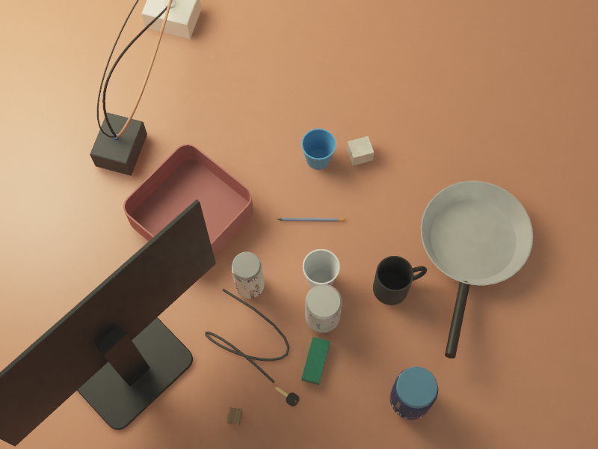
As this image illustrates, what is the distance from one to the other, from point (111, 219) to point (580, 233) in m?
1.030

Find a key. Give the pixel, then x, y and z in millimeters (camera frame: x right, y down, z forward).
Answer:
(289, 397), at (-19, 353, 1895)

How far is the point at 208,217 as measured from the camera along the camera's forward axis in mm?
2043

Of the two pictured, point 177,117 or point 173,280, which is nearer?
point 173,280

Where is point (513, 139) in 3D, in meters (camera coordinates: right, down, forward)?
(0.490, -0.193, 2.115)

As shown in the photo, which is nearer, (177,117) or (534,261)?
(534,261)

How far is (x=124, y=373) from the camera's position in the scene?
1.808 m

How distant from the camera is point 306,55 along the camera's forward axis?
219.9 centimetres

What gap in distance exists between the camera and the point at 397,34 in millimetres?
2219

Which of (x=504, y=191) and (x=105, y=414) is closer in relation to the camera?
(x=105, y=414)

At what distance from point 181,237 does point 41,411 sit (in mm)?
421

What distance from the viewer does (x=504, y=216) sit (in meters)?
2.041

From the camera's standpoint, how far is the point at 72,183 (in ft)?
6.817

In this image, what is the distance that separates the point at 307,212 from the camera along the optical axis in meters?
2.050

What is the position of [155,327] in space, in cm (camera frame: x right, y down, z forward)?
(-30.1, 21.5, 194.5)

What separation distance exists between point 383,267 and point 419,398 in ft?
0.998

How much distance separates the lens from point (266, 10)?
2.245 metres

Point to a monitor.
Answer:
[108, 337]

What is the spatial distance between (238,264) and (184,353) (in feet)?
0.748
